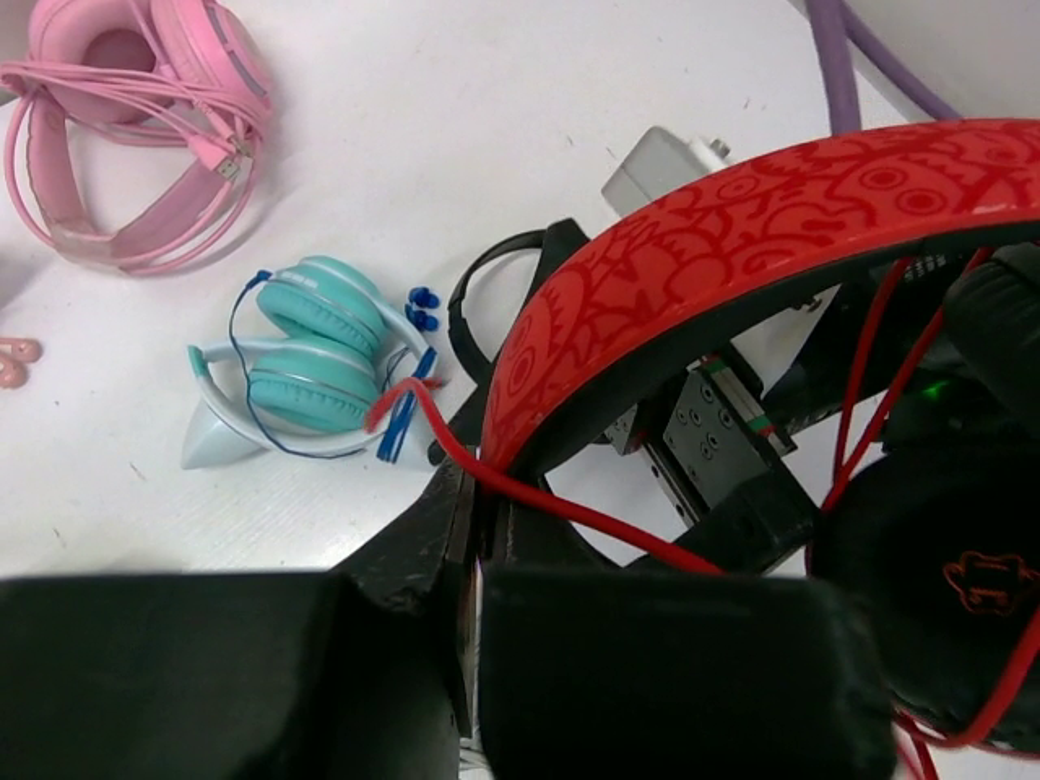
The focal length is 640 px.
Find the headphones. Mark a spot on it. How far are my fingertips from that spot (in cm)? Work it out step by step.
Where the fingertips would meet: pixel (493, 467), depth ≈ 14.9 cm
Headphones: pixel (312, 377), depth ≈ 40.8 cm
Ahead = object depth - fingertip depth = 40.8 - 14.9 = 25.9 cm
Right of the fingertips ≈ -12.7 cm
Down from the fingertips ≈ -2.8 cm
Distance = sqrt(ahead^2 + right^2 + down^2) = sqrt(25.9^2 + (-12.7)^2 + (-2.8)^2) = 29.0 cm
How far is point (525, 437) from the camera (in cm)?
10.9
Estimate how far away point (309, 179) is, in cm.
52.5
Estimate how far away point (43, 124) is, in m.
0.462
